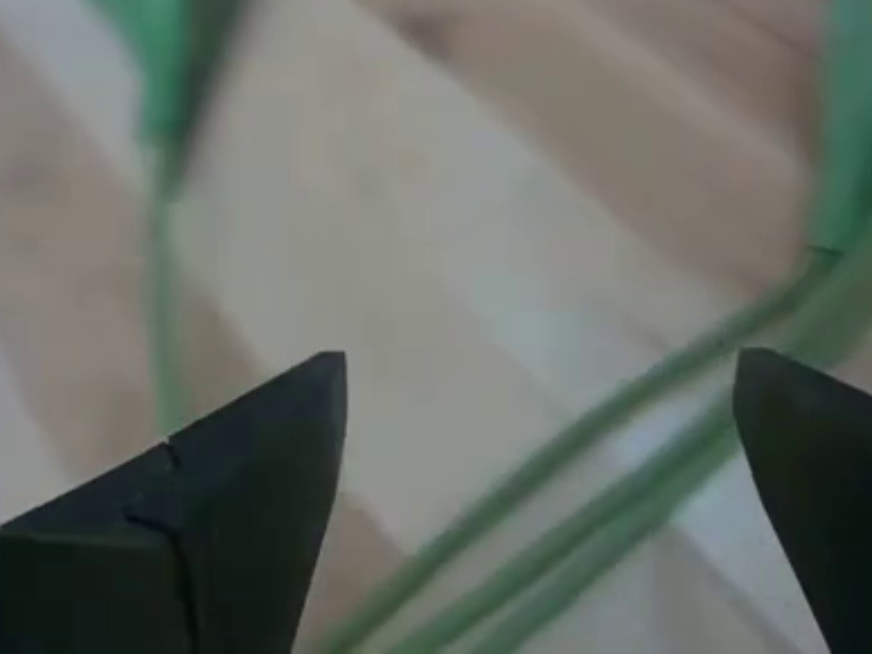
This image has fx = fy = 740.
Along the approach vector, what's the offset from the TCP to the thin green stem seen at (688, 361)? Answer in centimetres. About 4.4 cm, forward only.
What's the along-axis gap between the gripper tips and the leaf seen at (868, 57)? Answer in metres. About 0.078 m, forward only.
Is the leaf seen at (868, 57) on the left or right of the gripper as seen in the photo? right
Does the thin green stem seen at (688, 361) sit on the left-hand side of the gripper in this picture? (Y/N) N
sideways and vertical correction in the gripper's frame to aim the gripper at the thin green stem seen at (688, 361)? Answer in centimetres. Shift 3.6 cm to the right and 2.2 cm down.
